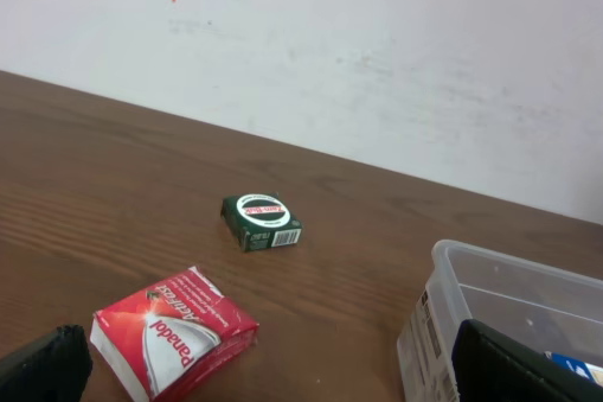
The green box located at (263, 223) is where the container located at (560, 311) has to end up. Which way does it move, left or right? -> left
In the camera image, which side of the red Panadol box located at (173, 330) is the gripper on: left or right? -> right
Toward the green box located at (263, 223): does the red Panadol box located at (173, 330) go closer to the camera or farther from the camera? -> farther
